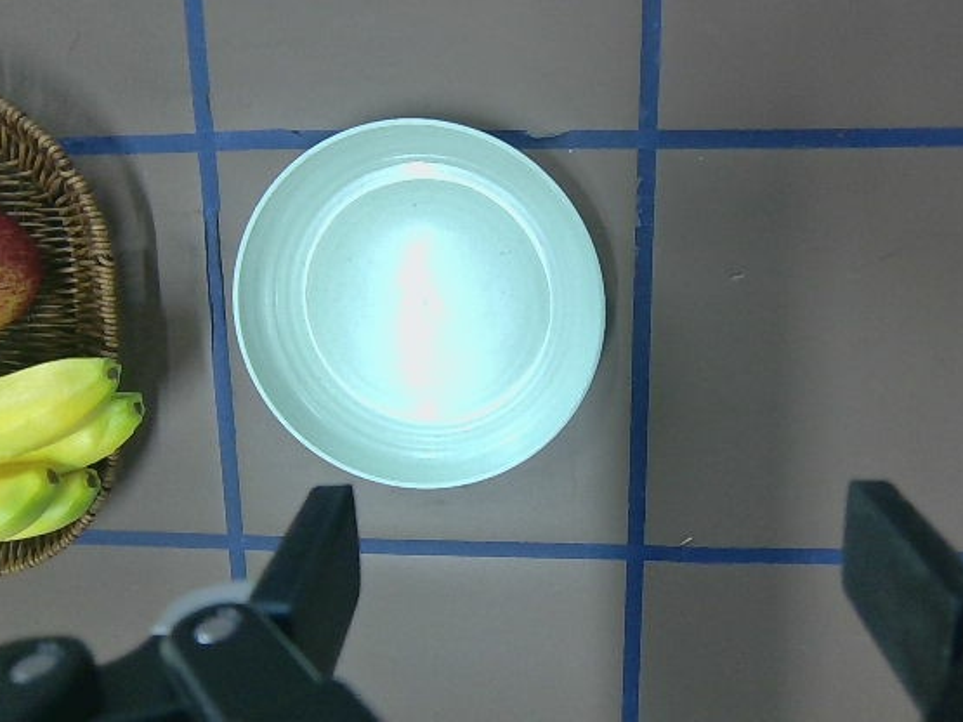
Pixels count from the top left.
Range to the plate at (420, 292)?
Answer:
0.440 m
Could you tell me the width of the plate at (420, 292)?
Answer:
0.195 m
